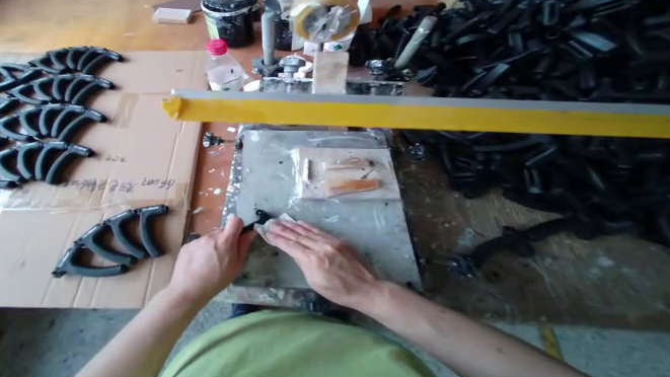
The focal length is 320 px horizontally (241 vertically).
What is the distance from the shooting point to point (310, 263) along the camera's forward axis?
40.6cm

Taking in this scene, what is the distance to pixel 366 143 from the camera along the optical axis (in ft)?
1.841

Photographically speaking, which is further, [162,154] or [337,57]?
[162,154]

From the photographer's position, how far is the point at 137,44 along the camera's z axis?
636 mm

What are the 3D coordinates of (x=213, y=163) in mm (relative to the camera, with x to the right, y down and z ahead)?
(-226, -56, 573)

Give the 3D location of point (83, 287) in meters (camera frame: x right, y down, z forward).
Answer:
(-0.367, 0.195, 0.460)

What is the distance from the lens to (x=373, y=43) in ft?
2.185

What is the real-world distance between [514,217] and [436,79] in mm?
367

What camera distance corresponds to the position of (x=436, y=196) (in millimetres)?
623

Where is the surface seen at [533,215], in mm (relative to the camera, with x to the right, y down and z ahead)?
(325, 46, 665)

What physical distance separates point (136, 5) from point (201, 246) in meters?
0.964

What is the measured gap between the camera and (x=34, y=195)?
0.483 m

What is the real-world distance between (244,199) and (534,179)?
0.462 metres

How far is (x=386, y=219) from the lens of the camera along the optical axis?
518 millimetres

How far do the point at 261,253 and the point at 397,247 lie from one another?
0.188m

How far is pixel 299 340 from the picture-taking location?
369 mm

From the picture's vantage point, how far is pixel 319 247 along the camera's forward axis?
42.2cm

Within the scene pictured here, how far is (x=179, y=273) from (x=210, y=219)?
16.5 centimetres

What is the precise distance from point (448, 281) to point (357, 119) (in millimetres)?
503
